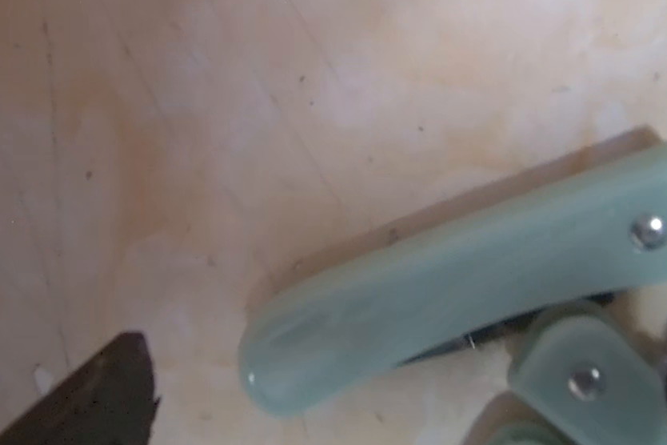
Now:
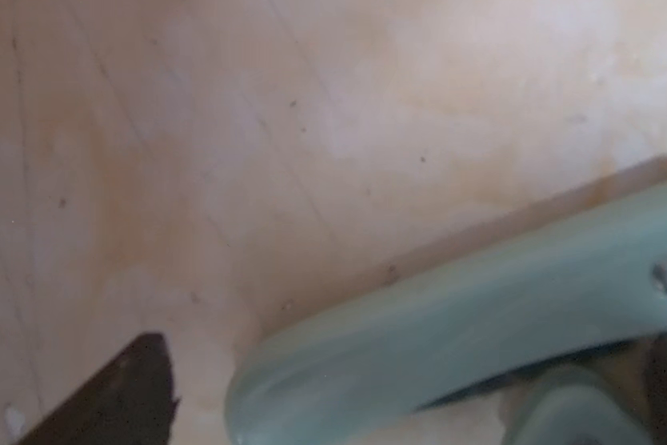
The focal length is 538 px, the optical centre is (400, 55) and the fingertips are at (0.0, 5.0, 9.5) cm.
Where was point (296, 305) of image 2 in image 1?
[305, 264]
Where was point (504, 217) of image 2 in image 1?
[495, 182]
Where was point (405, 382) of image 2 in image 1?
[402, 333]
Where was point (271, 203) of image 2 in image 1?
[281, 172]
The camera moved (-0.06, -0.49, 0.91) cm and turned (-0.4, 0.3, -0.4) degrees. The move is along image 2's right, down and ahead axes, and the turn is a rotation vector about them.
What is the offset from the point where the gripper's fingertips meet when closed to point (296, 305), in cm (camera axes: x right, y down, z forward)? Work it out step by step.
In image 1: (305, 264)
Lens distortion: small
Without the rotation = (305, 264) rotated by (0.4, -0.3, 0.4) degrees = (301, 259)
Parallax in y = 259 − 305 = -46 px
Pixels from centre = 259 − 55 = 204 px
Depth = (focal length × move down − pixels from centre × move ahead) / parallax = (538 × (-0.49) − 204 × 0.91) / (-46) = (-263.62 − 185.64) / (-46) = -449.26 / (-46) = 9.8 cm
Right of the camera ≈ -1.9 cm
Down from the camera ≈ 4.2 cm
From the fingertips = (right, down, depth) − fingertips = (-1.9, 4.2, 9.8) − (0.0, 5.0, 9.5) = (-1.9, -0.8, 0.3) cm
Between the fingers? maybe
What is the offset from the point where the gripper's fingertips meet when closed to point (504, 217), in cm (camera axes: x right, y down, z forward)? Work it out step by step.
In image 1: (495, 182)
Lens distortion: small
Without the rotation = (495, 182) rotated by (0.4, -0.3, 0.4) degrees = (491, 179)
Parallax in y = 179 − 217 = -38 px
Pixels from centre = 179 − 55 = 124 px
Depth = (focal length × move down − pixels from centre × move ahead) / parallax = (538 × (-0.49) − 124 × 0.91) / (-38) = (-263.62 − 112.84) / (-38) = -376.46 / (-38) = 9.9 cm
Right of the camera ≈ 1.9 cm
Down from the camera ≈ 2.8 cm
From the fingertips = (right, down, depth) − fingertips = (1.9, 2.8, 9.9) − (0.0, 5.0, 9.5) = (1.9, -2.2, 0.4) cm
Between the fingers? no
